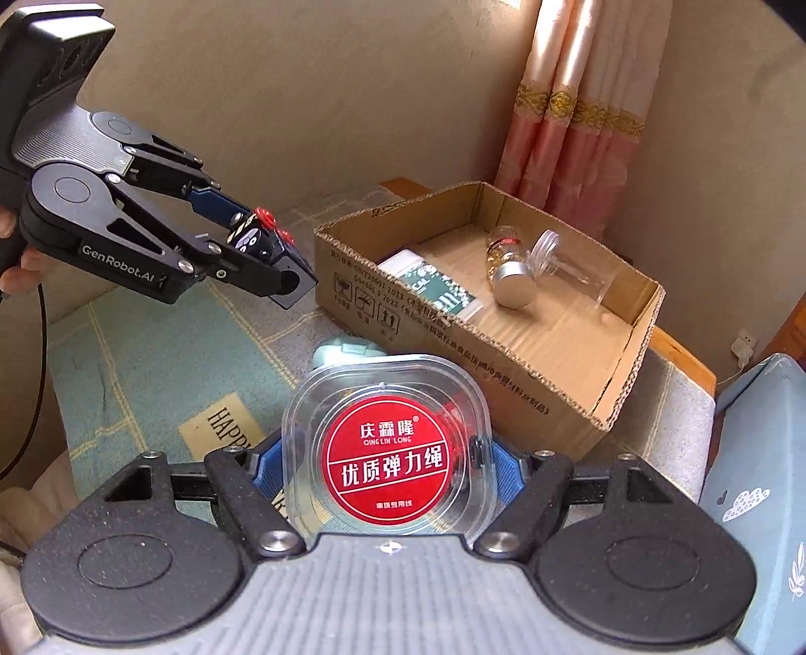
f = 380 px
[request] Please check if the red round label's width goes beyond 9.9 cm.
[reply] nope
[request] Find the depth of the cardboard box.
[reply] 30.0 cm
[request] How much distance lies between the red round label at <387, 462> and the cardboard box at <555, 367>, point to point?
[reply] 23.8 cm
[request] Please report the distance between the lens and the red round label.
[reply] 11.0 cm
